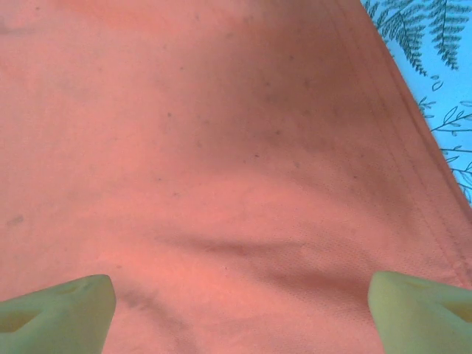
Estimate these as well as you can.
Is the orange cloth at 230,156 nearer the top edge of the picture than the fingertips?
yes
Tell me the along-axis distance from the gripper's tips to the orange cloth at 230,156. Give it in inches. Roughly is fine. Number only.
4
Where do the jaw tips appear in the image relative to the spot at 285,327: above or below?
above
